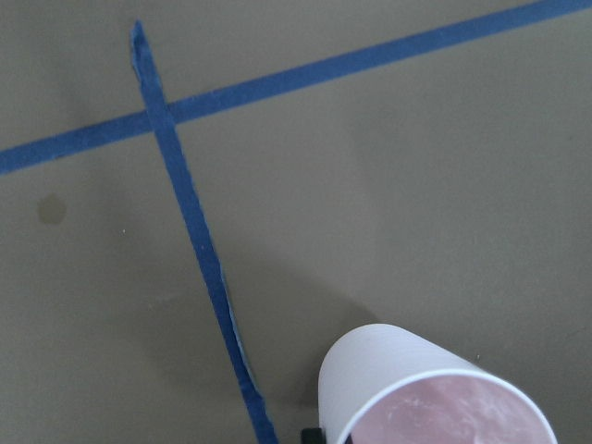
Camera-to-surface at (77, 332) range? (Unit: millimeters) about 205 mm
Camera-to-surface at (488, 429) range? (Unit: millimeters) about 195 mm
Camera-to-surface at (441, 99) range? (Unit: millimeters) about 219 mm
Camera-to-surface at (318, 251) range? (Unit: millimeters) about 218 mm
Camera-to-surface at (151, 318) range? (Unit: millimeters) about 209 mm
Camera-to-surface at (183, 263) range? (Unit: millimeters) about 208 mm
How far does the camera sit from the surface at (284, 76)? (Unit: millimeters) about 205 mm
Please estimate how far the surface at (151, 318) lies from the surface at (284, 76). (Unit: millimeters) about 133 mm
